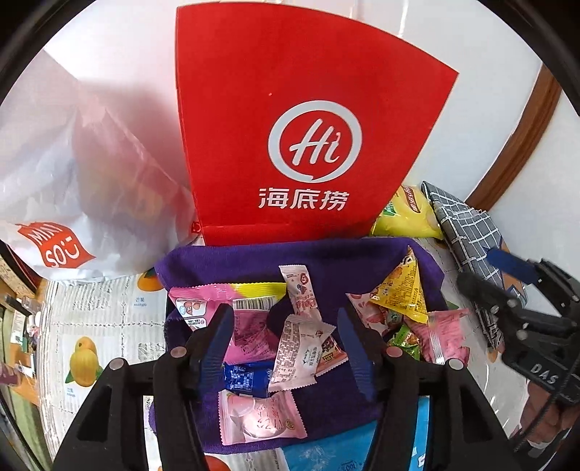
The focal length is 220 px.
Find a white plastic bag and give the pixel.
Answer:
[73, 181]

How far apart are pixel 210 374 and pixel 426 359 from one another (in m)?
0.21

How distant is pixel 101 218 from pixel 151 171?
0.260 ft

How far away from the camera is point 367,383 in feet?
0.23

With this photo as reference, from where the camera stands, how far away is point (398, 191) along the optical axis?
13.22 inches

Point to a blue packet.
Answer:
(326, 449)

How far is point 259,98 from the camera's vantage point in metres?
0.13

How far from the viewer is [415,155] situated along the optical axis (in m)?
0.19

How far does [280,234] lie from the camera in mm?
266

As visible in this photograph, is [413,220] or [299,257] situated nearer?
[299,257]

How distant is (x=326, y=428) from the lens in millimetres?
158

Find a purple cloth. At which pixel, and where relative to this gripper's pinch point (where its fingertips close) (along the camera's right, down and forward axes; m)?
(326,261), offset (0.052, -0.022, 0.149)

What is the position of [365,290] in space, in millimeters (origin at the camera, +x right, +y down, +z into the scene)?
(101, 49, 270)

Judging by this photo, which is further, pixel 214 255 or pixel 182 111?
pixel 214 255

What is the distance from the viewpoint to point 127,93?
154 millimetres

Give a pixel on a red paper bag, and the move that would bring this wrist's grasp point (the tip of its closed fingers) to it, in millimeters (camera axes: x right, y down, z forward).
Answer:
(308, 145), offset (19, -125, 44)

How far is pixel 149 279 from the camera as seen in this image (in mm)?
238

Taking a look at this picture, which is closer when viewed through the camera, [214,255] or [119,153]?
[119,153]

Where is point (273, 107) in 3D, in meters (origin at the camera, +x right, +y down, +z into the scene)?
(-0.010, -0.107, 0.141)

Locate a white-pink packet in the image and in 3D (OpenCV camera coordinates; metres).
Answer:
(297,359), at (0.010, 0.095, 0.182)

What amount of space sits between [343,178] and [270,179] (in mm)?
71

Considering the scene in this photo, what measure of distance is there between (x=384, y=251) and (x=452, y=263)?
17.9 cm
